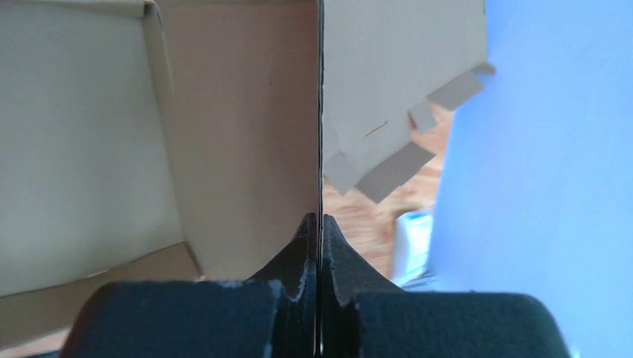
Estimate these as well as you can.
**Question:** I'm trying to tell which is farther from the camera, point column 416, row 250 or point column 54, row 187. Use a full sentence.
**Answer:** Looking at point column 416, row 250 and point column 54, row 187, the one further back is point column 416, row 250.

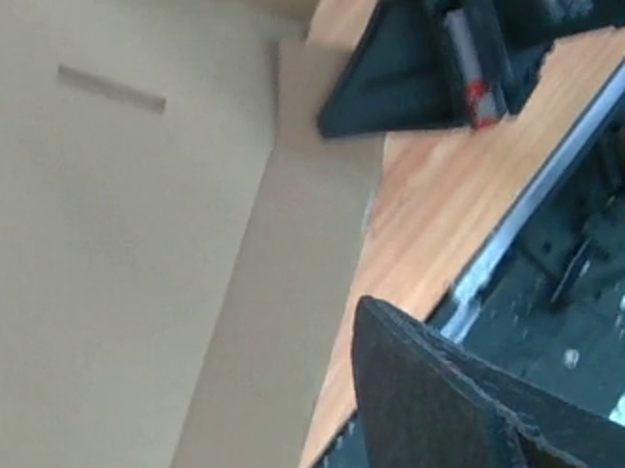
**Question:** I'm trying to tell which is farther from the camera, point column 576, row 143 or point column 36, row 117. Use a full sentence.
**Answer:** Looking at point column 576, row 143 and point column 36, row 117, the one further back is point column 576, row 143.

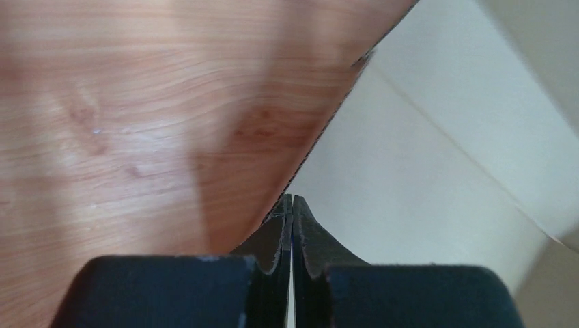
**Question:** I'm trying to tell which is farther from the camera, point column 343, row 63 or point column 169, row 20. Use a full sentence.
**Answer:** Looking at point column 343, row 63 and point column 169, row 20, the one further back is point column 343, row 63.

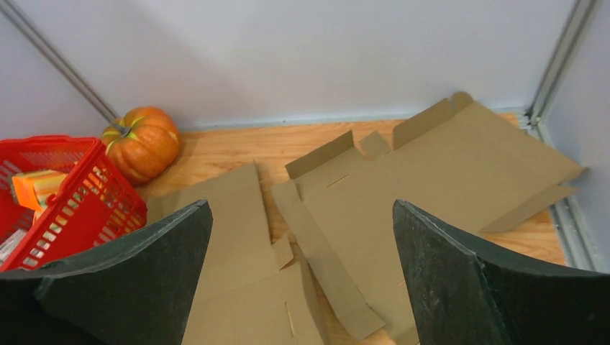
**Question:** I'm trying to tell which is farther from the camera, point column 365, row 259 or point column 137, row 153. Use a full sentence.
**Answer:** Looking at point column 365, row 259 and point column 137, row 153, the one further back is point column 137, row 153.

